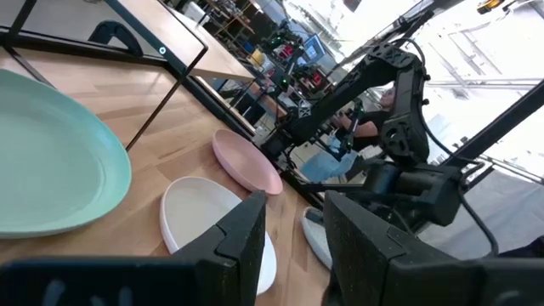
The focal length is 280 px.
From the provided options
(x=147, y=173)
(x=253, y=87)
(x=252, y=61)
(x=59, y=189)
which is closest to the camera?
(x=59, y=189)

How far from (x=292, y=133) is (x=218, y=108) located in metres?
0.216

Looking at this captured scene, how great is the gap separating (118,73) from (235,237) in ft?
1.872

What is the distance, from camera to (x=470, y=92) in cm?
371.1

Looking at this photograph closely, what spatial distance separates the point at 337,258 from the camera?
0.295 feet

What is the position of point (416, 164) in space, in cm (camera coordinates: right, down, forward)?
(21.2, 1.3, 40.9)

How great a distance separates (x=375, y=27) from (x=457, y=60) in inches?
46.12

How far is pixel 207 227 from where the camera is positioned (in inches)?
15.01

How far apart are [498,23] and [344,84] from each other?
136.38 inches

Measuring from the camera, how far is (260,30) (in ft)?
13.310

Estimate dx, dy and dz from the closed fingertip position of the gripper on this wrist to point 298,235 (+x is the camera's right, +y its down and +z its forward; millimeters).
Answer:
(42, 149, 467)

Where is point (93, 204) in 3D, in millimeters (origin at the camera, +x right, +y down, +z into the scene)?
(-176, 48, 266)

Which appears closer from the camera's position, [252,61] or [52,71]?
[52,71]

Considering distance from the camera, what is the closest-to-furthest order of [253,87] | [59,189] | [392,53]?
[59,189], [392,53], [253,87]

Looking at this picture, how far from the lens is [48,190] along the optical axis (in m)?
0.253

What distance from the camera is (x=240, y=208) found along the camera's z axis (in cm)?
8.6

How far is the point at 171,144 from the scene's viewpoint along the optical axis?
473mm

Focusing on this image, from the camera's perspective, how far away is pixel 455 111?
12.481 ft

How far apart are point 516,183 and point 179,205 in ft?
8.968

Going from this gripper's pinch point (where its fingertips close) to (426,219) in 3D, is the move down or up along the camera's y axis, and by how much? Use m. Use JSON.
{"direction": "down", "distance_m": 0.068}

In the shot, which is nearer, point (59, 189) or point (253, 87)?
point (59, 189)

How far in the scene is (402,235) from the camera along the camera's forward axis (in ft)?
0.228

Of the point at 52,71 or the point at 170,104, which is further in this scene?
the point at 170,104

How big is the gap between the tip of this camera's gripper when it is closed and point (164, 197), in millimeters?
268

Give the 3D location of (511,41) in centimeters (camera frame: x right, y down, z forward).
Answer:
(259.3, -124.8, 297.4)

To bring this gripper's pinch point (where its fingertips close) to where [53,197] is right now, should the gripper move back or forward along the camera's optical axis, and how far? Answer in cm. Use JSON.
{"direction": "forward", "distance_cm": 14.3}

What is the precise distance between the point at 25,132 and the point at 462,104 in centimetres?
458.9
